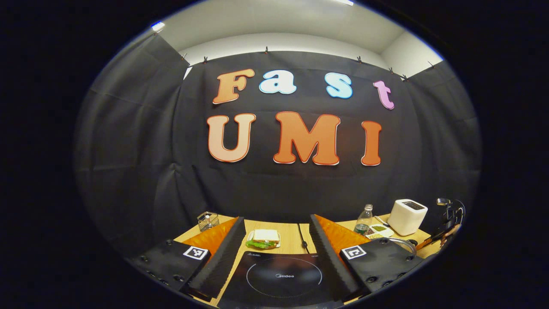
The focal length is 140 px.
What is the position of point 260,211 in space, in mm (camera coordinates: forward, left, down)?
(736, 74, 374)

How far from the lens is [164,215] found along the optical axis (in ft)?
1.807

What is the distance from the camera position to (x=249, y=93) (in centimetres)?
74.9

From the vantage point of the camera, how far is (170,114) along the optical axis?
705 mm

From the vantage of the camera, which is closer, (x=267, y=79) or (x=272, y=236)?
(x=272, y=236)

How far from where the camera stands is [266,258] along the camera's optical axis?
0.320 metres

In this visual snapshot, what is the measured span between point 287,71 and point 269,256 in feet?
3.537

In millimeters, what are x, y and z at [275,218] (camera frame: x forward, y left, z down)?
(723, -13, 420)

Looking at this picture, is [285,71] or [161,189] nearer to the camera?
[161,189]

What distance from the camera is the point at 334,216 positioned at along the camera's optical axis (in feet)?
2.171

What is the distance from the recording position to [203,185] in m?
0.801

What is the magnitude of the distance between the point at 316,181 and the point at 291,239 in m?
0.362

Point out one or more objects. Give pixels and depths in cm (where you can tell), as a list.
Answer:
- cooktop [283, 277]
- small wire basket [206, 220]
- plate [278, 244]: 43.5 cm

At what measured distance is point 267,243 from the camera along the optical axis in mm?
418

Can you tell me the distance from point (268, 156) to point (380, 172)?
0.654 metres

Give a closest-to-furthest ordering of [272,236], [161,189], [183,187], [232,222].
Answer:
[232,222], [272,236], [161,189], [183,187]

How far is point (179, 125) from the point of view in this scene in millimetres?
746

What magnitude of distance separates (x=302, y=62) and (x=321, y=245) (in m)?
1.036
